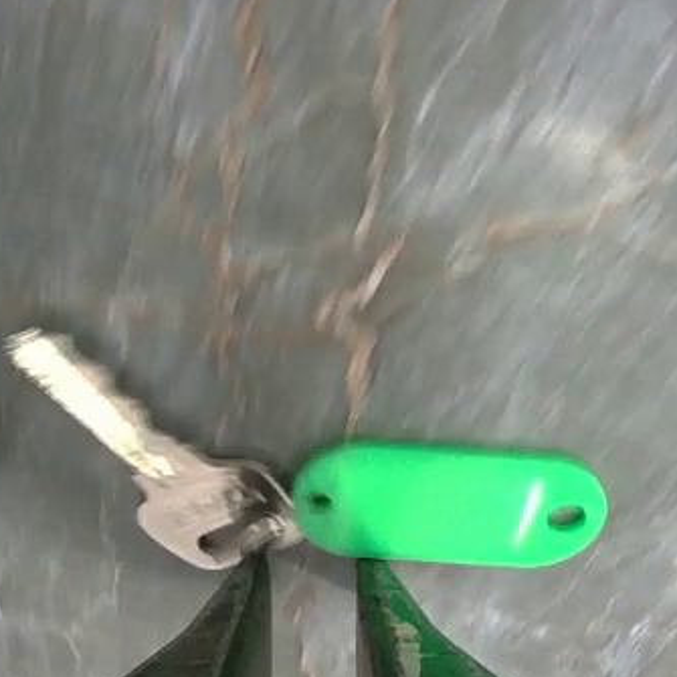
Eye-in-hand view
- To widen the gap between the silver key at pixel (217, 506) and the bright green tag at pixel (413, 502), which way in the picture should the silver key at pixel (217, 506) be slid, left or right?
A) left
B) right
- A
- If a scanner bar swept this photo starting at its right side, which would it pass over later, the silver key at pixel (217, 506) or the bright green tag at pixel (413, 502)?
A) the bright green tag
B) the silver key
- B
